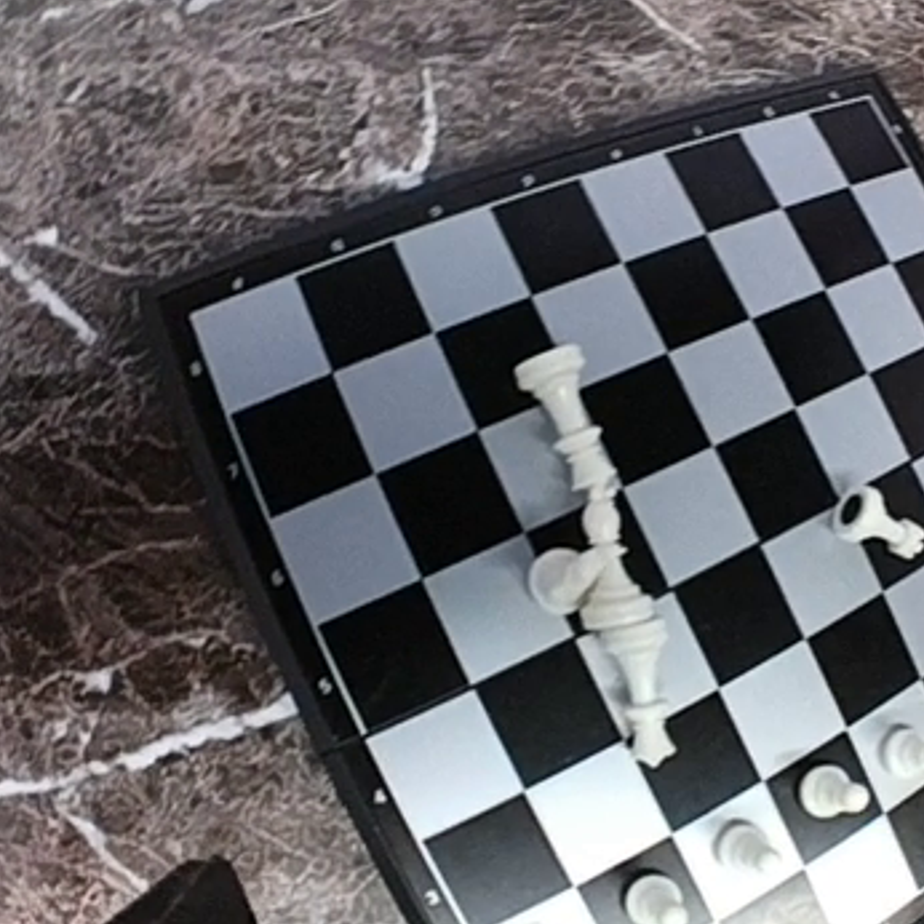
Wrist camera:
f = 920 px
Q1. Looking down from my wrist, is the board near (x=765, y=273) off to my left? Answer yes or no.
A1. no

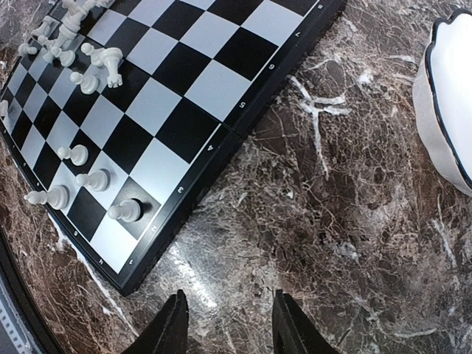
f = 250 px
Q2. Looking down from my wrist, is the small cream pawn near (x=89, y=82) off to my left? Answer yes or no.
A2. yes

